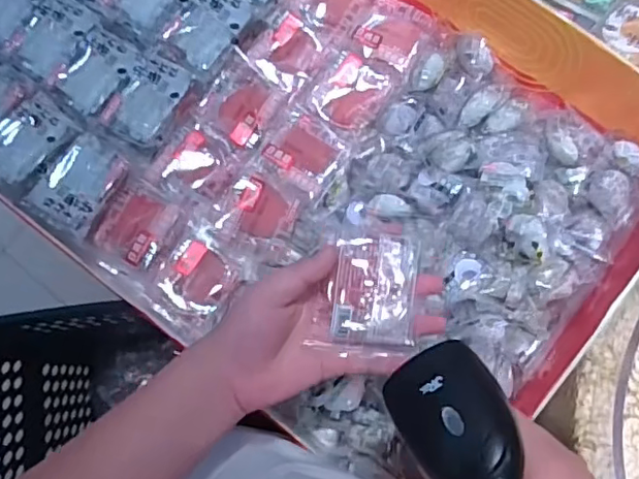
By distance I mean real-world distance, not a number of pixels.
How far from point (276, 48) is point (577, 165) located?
33.2 cm

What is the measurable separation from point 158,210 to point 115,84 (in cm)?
13.5

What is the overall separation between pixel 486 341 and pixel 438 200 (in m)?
0.143

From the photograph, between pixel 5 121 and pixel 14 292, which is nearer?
pixel 5 121

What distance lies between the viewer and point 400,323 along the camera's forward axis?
443 millimetres

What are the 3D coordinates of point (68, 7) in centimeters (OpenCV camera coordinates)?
(-26.2, -24.2, 65.8)

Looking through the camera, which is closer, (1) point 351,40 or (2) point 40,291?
(1) point 351,40

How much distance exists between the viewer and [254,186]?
0.642 m

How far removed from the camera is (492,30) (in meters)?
0.618

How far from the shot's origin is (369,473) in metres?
0.562

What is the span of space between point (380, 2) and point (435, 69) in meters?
0.102

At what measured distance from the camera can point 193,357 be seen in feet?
1.392

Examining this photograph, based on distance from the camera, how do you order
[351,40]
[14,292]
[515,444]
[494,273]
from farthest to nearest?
[14,292], [351,40], [494,273], [515,444]

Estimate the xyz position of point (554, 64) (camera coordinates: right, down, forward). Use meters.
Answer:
(0.230, -0.171, 0.597)

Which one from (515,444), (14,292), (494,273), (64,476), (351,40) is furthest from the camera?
(14,292)

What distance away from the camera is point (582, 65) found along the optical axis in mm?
580

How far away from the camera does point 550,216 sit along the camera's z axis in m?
0.584

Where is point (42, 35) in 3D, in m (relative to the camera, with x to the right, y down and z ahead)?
(-0.286, -0.211, 0.653)

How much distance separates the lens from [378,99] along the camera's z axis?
64.6 centimetres

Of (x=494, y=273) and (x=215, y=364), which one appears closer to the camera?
(x=215, y=364)

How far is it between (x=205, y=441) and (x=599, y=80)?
47.7 cm

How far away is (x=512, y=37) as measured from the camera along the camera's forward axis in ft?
1.995

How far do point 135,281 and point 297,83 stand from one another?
26.3cm
